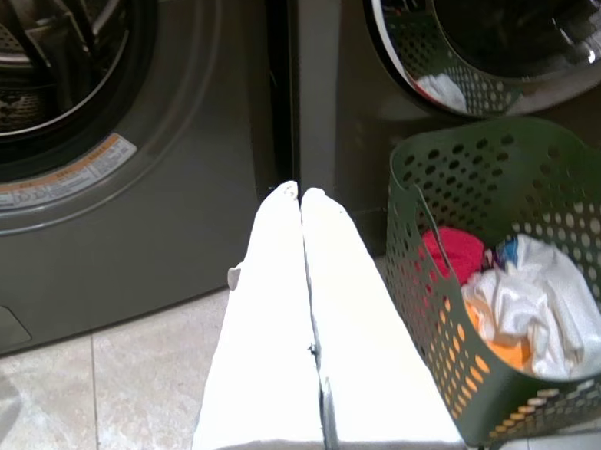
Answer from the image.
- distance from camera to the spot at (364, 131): 733 millimetres.
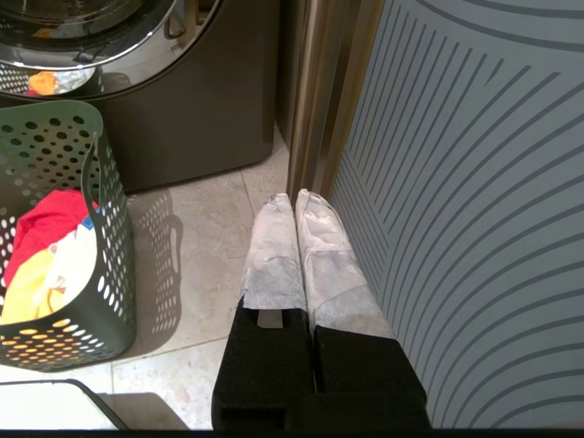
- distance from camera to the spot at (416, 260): 330 millimetres.
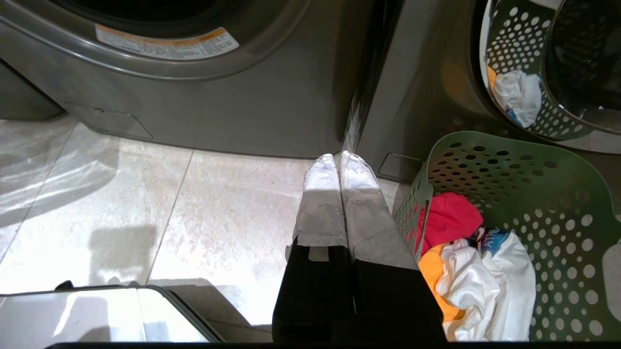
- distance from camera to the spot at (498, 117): 475 millimetres.
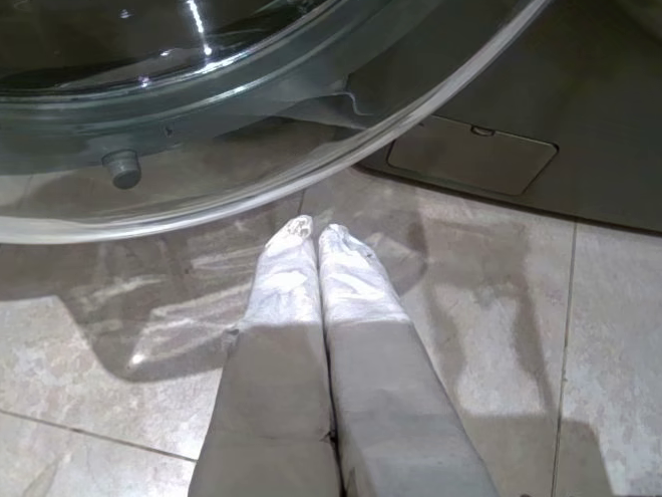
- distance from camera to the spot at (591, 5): 552 millimetres.
